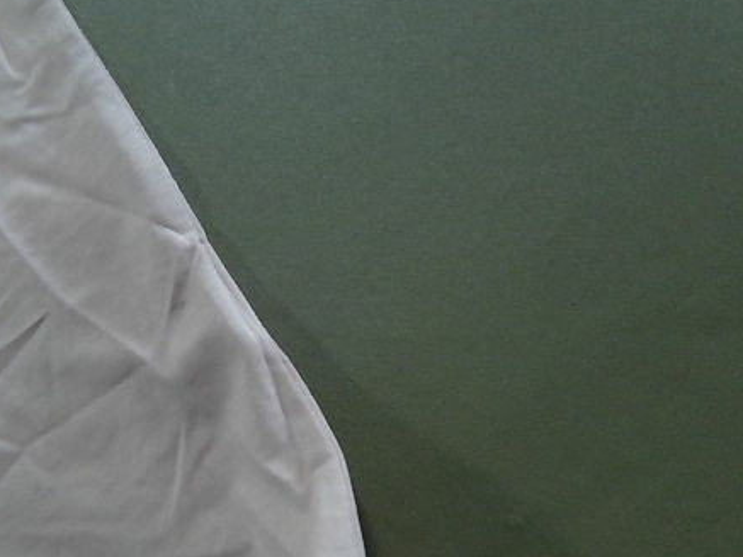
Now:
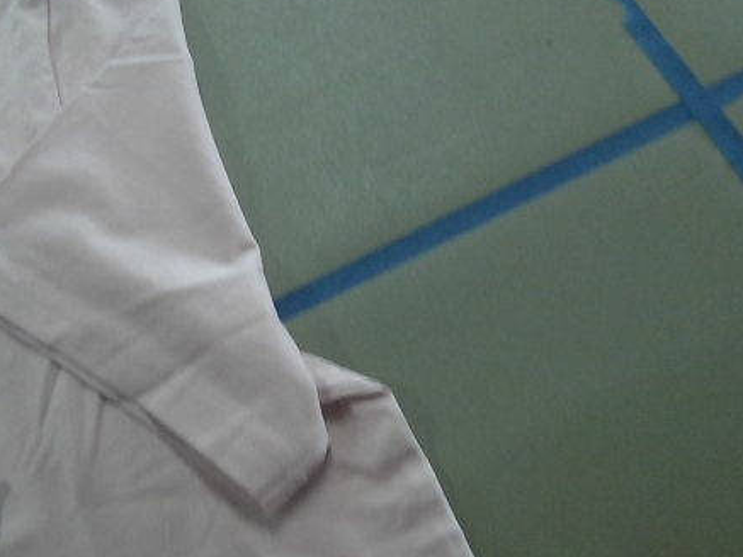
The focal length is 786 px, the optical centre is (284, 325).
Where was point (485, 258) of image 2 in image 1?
out of view
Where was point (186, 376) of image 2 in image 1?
out of view
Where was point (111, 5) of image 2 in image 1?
out of view
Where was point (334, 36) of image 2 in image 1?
out of view
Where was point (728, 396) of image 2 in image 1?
out of view
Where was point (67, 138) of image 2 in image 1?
out of view
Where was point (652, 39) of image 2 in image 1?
out of view
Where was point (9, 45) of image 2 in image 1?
out of view
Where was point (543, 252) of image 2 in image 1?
out of view
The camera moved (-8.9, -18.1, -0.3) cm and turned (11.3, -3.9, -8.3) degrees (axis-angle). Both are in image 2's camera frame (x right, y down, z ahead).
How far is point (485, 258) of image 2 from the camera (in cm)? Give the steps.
Match in image 1: out of view, so can't triangulate
Depth by eye ≈ 29.2 cm
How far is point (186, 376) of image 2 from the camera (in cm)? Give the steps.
Match in image 1: out of view, so can't triangulate
Depth by eye ≈ 28.9 cm
